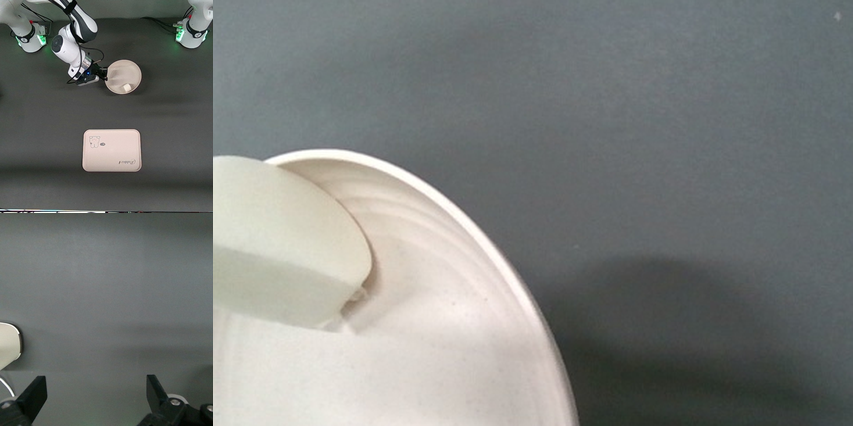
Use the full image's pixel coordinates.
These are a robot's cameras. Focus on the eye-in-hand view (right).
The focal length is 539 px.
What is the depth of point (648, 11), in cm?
24.7
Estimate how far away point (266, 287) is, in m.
0.171
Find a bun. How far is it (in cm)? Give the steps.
Pixel: (258, 242)
Edges: (245, 316), (279, 168)
Apparent span = sqrt((279 - 245)^2 + (316 - 168)^2) = 152 px
Physical span: about 4.9 cm
Distance from the camera = focal length * physical span / apparent span = 539 * 4.9 / 152 = 17.4 cm
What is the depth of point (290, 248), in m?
0.168
